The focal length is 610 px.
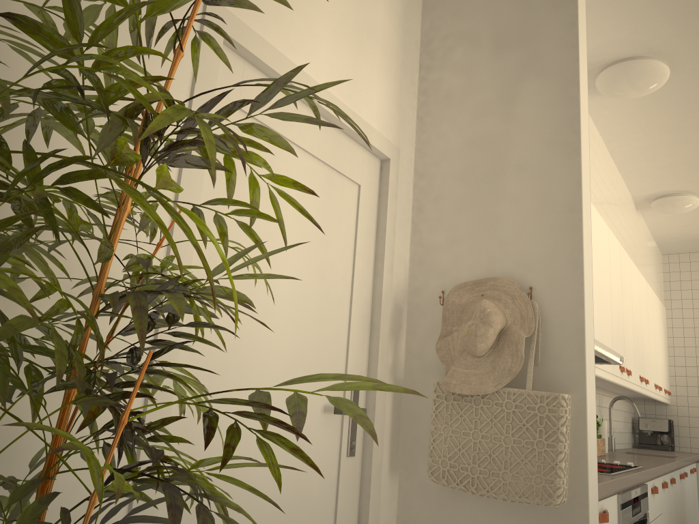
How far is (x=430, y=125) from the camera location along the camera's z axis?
231cm

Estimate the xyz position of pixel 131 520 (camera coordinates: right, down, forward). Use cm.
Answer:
(-24, 29, 67)

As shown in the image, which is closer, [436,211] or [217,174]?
[217,174]

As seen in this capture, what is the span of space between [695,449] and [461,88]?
515 cm

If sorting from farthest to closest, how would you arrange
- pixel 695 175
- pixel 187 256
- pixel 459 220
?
pixel 695 175
pixel 459 220
pixel 187 256

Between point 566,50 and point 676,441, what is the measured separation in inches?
202

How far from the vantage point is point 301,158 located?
177 cm

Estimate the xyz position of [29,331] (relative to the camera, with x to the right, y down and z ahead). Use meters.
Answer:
(-0.54, 0.12, 1.03)

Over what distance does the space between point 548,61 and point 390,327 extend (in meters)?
1.07

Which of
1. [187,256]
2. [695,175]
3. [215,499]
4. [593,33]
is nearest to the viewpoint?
[215,499]

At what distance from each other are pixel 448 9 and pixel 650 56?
4.09 ft

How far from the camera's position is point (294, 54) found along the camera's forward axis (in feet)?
5.63

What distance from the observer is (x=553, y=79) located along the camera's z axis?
2077 mm

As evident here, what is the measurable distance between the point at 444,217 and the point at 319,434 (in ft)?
2.94

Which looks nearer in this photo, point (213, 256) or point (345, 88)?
point (213, 256)

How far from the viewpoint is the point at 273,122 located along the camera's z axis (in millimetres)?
1661

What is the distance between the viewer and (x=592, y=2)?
8.67 ft

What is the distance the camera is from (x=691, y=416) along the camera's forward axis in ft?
19.2

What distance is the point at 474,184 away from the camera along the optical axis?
2144 mm

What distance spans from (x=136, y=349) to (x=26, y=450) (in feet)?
1.80

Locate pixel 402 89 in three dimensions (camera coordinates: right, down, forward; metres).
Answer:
(0.20, -0.63, 2.27)

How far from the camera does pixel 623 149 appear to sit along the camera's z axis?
4.01m

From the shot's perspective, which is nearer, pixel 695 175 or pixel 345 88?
pixel 345 88
